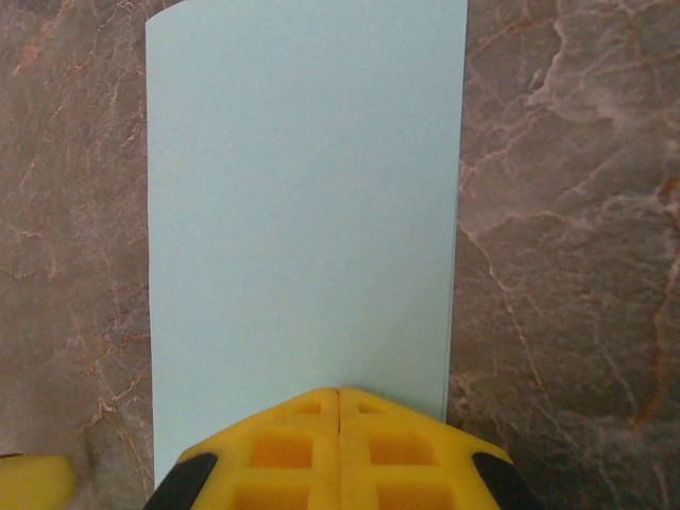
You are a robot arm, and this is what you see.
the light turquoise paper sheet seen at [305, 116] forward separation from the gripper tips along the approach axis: 10 mm
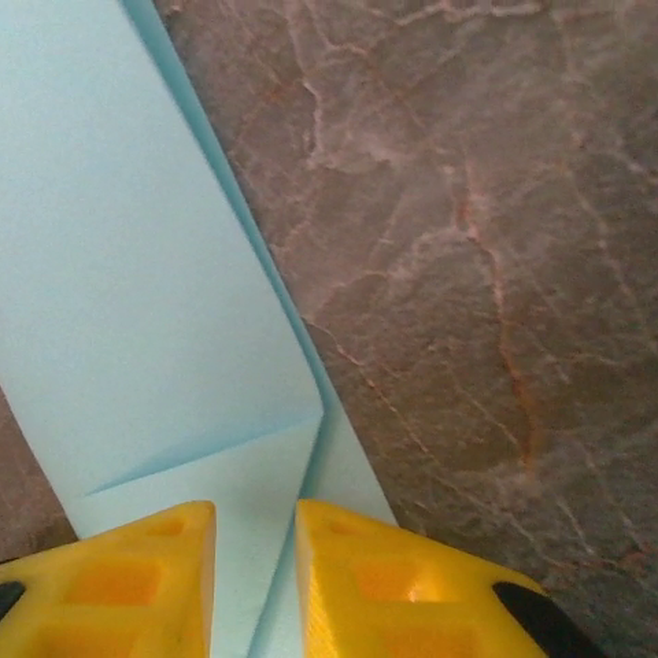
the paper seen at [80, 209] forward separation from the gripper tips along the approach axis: 46 mm
